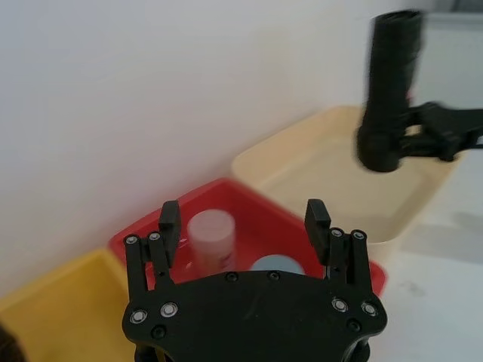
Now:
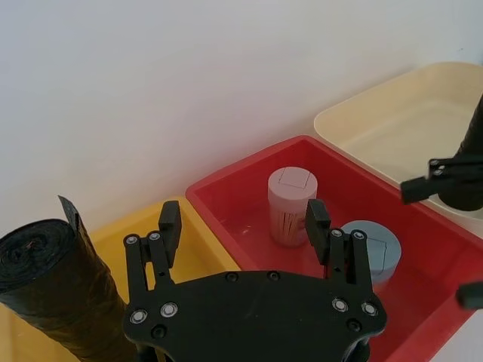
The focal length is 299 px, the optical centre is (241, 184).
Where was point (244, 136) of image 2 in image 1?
[167, 182]
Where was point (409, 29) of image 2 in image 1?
[307, 81]
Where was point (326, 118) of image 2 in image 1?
[243, 160]
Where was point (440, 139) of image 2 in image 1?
[343, 172]
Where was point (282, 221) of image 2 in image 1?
[205, 262]
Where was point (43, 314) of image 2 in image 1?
out of view
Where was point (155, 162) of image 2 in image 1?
[75, 215]
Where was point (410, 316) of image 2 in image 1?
hidden
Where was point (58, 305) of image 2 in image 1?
out of view
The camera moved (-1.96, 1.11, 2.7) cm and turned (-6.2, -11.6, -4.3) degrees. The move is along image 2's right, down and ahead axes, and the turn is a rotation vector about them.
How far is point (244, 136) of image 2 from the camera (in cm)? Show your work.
In image 1: (167, 182)
Lens distortion: small
With the camera's turn undone = (167, 182) rotated by (6.2, 11.6, 4.3) degrees = (230, 147)
Disparity in x = 230 − 244 = -14 px
Pixels from centre = 230 − 241 = -11 px
Depth = (focal length × move right − pixels from centre × move ahead) / disparity = (299 × (-1.96) − (-11) × 2.7) / (-14) = (-586.04 − (-29.7)) / (-14) = -556.34 / (-14) = 39.7 cm
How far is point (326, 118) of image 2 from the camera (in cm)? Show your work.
In image 1: (243, 160)
Lens distortion: small
With the camera's turn undone = (243, 160) rotated by (6.2, 11.6, 4.3) degrees = (308, 129)
Disparity in x = 308 − 326 = -18 px
Pixels from centre = 308 − 241 = 67 px
Depth = (focal length × move right − pixels from centre × move ahead) / disparity = (299 × (-1.96) − 67 × 2.7) / (-18) = (-586.04 − 180.9) / (-18) = -766.94 / (-18) = 42.6 cm
